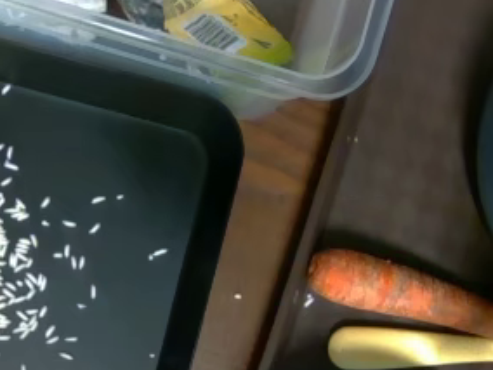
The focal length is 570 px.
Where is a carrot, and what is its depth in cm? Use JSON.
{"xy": [358, 280], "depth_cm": 26.8}
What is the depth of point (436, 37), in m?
0.301
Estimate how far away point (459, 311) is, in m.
0.278
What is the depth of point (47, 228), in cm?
28.0
